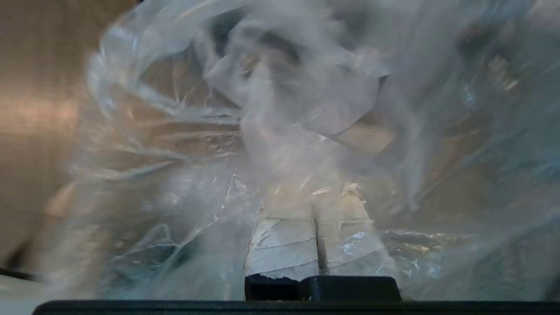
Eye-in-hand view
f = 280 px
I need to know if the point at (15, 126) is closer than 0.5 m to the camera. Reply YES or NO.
NO
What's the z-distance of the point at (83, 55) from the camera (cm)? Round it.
78 cm
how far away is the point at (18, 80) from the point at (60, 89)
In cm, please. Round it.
14 cm
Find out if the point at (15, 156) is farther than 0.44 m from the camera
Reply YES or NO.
YES
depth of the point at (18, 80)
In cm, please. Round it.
80 cm
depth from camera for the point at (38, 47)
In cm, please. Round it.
79 cm
